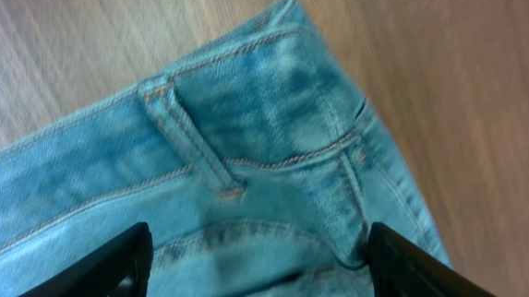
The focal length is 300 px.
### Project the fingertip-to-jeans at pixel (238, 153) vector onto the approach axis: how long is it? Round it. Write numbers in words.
three inches

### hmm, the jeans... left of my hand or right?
left

